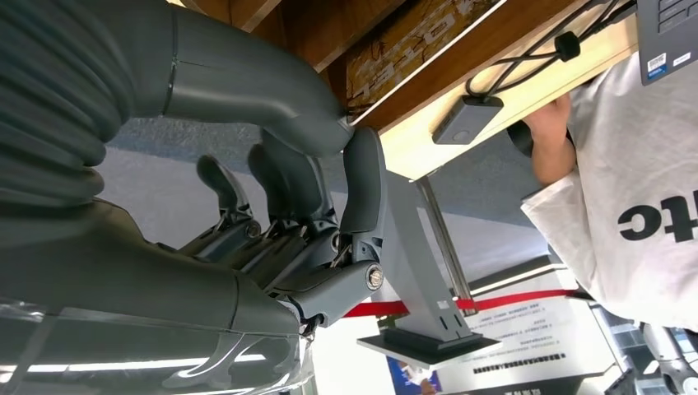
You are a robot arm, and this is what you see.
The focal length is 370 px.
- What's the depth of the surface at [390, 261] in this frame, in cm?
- 141.6 cm.
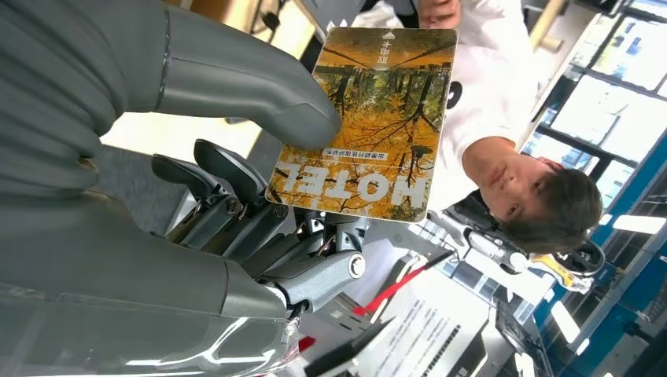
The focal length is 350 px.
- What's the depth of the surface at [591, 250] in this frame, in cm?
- 176.4 cm.
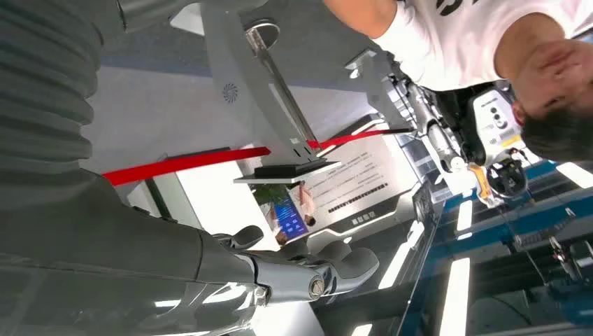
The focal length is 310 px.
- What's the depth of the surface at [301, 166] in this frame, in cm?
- 135.7 cm.
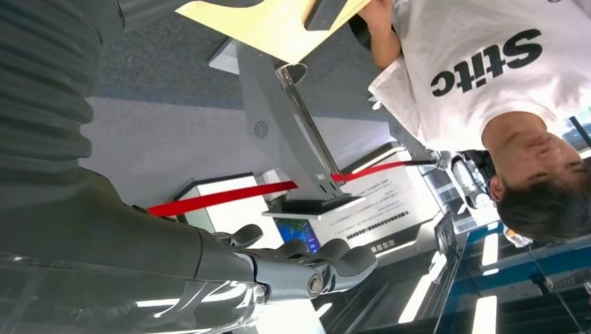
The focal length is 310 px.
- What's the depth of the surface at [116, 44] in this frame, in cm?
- 134.4 cm.
